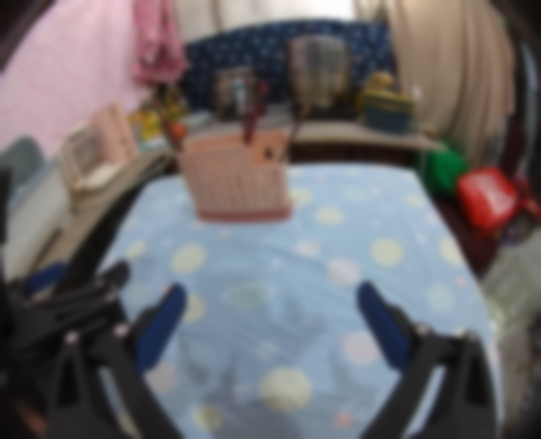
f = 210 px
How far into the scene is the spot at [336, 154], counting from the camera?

754 mm.

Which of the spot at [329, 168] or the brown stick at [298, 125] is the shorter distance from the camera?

The brown stick at [298, 125].

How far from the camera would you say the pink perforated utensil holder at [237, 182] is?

331 mm.

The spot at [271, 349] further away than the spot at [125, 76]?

No.

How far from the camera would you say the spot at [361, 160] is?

779 mm.

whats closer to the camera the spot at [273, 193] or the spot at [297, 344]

The spot at [297, 344].

